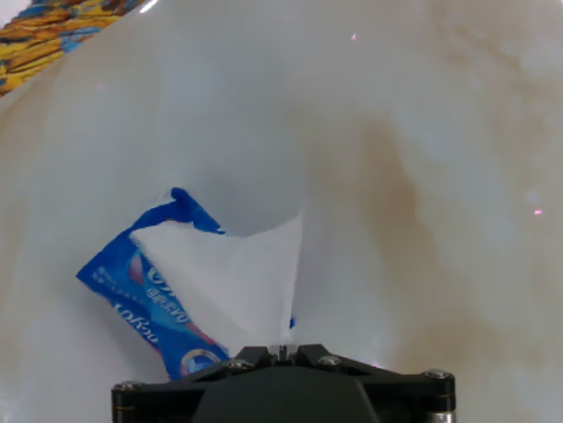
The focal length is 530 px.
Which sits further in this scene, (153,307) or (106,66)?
(106,66)

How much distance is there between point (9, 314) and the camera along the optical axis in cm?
42.6

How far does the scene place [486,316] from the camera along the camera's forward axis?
418mm

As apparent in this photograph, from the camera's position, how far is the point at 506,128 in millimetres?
413

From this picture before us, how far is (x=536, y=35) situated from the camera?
0.410 meters

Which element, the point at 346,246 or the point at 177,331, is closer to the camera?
the point at 177,331

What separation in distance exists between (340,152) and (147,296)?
18.2 centimetres

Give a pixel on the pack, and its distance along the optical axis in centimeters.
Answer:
[142, 293], 36.7 centimeters

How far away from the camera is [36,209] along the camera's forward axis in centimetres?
42.3

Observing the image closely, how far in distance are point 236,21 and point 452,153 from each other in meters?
0.197

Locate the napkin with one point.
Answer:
[236, 276]

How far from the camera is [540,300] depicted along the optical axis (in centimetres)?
41.7

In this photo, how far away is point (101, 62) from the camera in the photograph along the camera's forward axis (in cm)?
41.8

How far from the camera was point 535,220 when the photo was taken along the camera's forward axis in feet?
1.361

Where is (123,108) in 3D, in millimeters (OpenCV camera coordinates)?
(-124, -80, 419)

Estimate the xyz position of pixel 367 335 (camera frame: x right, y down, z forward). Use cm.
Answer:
(6.9, 9.9, 42.1)

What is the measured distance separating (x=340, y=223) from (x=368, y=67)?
123 millimetres

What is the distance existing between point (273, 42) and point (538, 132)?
8.56 inches
